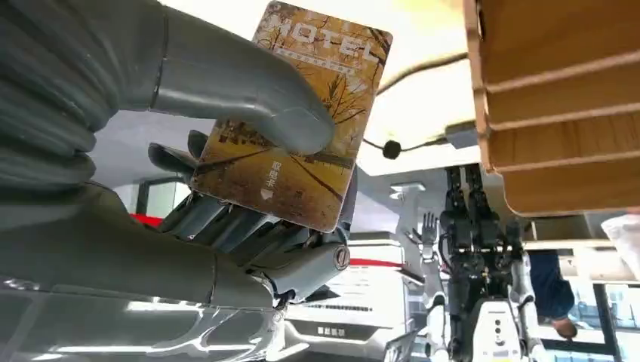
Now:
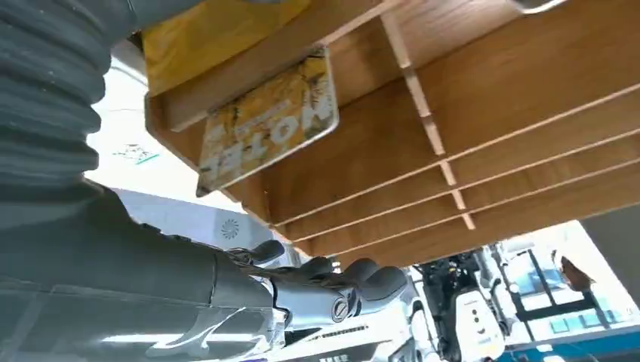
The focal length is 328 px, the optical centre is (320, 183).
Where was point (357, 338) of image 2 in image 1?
[358, 318]
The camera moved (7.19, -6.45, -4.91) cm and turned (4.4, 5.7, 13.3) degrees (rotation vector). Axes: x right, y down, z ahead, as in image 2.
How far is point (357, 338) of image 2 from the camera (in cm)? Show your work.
In image 1: (358, 318)
Lens distortion: small
With the camera's turn undone = (358, 318) rotated by (-4.4, -5.7, -13.3) degrees = (360, 337)
Parallax in x = 360 - 357 = 3 px, too small to triangulate
Depth by eye: about 742.6 cm
